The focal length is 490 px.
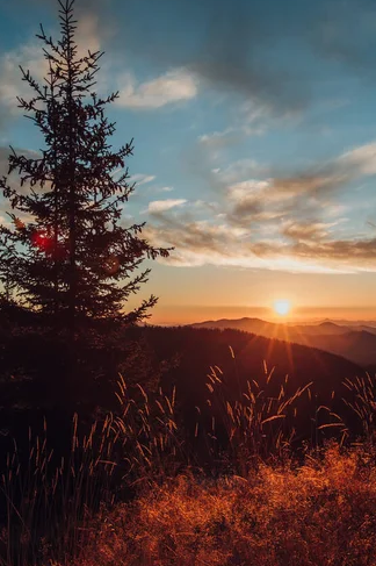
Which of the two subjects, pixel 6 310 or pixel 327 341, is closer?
pixel 6 310

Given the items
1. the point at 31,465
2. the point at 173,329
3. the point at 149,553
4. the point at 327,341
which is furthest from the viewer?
the point at 327,341

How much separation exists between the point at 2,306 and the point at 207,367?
1755cm

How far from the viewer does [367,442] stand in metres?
6.57

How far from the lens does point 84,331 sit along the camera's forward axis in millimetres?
11149

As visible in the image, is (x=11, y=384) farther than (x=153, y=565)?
Yes

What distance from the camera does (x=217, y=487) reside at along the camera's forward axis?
5.86m

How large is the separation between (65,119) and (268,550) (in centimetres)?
1018

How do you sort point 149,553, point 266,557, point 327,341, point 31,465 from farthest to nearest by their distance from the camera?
1. point 327,341
2. point 31,465
3. point 149,553
4. point 266,557

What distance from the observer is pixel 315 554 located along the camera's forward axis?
12.1ft

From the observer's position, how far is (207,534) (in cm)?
406

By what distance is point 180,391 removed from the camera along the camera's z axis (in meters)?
22.9

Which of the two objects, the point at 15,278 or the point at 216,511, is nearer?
the point at 216,511

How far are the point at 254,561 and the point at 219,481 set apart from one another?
2.97 m

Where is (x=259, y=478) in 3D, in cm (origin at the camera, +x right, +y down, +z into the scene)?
(74, 203, 512)

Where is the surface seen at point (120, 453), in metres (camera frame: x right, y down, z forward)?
(-1.55, 3.90, 11.33)

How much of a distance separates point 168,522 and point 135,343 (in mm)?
6918

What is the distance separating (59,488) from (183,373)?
610 inches

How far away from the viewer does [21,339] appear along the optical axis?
36.2 ft

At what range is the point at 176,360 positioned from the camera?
1169cm

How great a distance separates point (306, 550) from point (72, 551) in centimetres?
330

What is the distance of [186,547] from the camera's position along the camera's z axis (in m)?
4.14

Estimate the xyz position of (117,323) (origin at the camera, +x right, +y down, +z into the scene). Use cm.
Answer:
(-160, 93, 1131)
